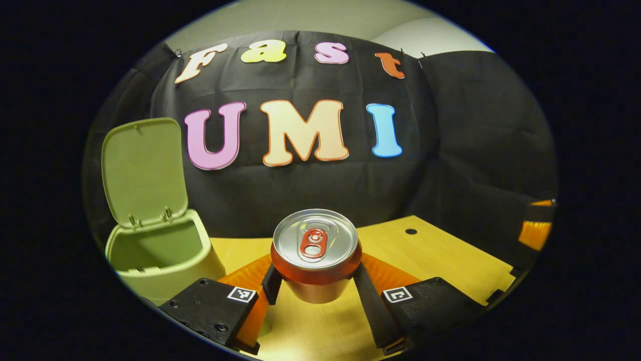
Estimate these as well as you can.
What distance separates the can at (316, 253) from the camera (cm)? 9.3 cm
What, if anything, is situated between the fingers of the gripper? A red and silver beverage can is between the gripper's fingers.
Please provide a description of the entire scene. A fisheye view shows a gripper with orange and black fingers around a red and silver beverage can above a yellow wooden surface. A small green bin with its lid open stands to the left. Behind them, a black cloth displays colourful letters spelling "Fast UMI".
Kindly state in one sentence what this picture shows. The picture shows a gripper positioned around a beverage can at a yellow table, with an open green bin nearby and colourful letters on a black cloth backdrop.
